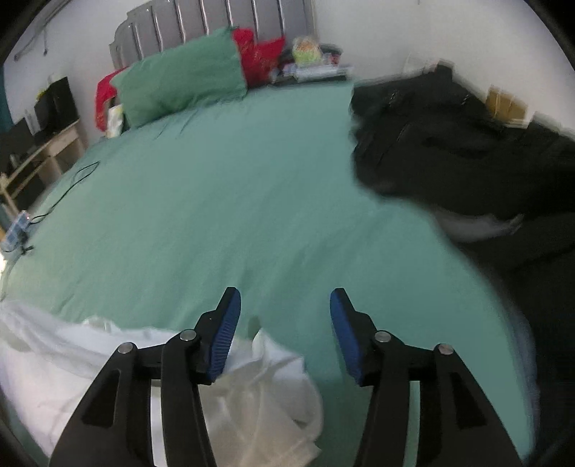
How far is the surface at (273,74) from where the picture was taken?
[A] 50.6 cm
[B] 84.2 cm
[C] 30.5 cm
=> [B] 84.2 cm
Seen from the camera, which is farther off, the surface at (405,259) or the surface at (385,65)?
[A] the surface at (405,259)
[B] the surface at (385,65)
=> [B] the surface at (385,65)
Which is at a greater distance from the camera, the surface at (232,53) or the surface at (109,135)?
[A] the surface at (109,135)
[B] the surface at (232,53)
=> [A] the surface at (109,135)
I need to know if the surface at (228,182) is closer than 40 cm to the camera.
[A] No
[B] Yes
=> [B] Yes
